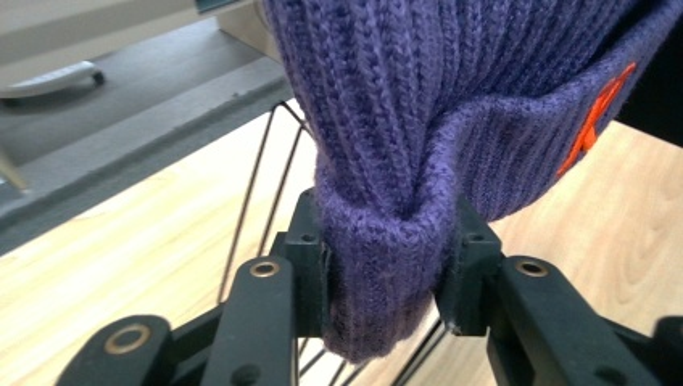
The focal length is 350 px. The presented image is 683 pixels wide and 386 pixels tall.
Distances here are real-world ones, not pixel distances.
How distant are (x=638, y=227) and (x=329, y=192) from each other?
45.2 cm

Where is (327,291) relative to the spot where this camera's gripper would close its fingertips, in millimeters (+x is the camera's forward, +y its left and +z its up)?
(-28, 13, -17)

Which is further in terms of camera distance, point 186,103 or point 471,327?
point 186,103

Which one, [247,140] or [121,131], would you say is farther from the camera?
[121,131]

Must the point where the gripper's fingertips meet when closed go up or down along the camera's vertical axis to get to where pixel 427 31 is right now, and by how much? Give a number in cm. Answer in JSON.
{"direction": "up", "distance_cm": 3.8}

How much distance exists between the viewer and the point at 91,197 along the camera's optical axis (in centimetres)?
115.3

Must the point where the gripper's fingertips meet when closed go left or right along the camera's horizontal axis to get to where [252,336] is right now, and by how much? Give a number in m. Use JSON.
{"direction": "left", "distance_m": 0.024}

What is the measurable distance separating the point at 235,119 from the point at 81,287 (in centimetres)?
117.7

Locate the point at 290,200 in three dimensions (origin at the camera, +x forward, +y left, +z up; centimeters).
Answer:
(40.0, 5.8, -0.8)

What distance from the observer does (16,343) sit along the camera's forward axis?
11.56 inches

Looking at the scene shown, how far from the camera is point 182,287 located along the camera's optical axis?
0.328 m

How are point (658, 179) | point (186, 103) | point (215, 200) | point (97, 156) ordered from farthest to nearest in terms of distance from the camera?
point (186, 103), point (97, 156), point (658, 179), point (215, 200)

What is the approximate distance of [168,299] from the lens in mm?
320

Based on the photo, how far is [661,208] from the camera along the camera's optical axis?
0.402 m

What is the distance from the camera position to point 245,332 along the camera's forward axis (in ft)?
0.181

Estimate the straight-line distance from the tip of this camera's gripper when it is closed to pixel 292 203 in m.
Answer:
0.291

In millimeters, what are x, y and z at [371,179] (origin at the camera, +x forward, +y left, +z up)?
(73, -6, 3)

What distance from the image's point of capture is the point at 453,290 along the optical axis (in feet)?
0.259

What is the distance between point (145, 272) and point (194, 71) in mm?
1555

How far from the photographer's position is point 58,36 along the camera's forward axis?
103.1 centimetres

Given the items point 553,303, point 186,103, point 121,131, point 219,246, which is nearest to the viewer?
point 553,303

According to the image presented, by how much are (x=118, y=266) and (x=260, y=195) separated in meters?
0.156

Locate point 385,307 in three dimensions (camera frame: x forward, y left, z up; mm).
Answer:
(83, -10, -27)

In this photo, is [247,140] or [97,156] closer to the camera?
[247,140]

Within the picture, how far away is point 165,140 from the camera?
4.378 ft

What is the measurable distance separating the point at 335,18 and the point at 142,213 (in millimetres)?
395

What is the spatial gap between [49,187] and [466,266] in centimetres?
149.8
